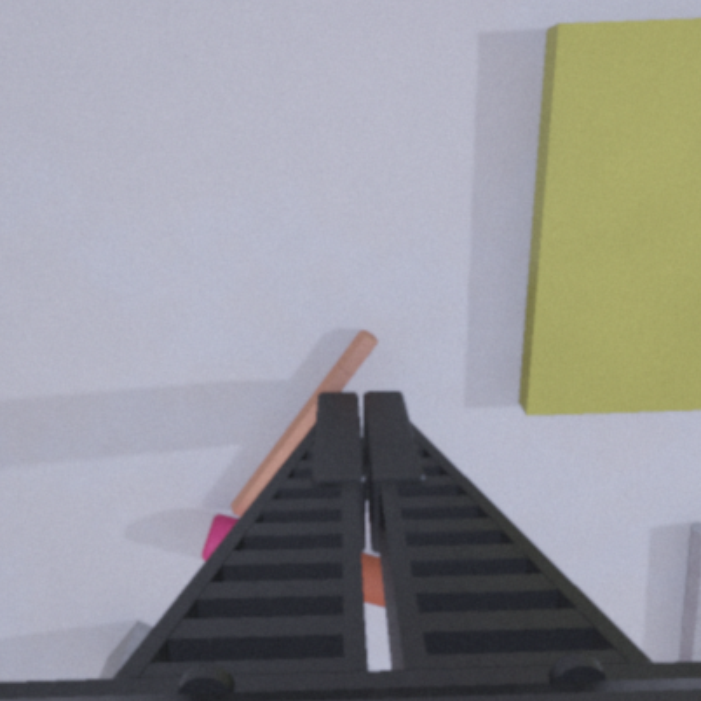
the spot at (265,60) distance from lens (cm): 10.3
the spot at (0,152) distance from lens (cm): 11.0
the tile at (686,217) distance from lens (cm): 10.9
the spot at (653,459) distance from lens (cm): 14.1
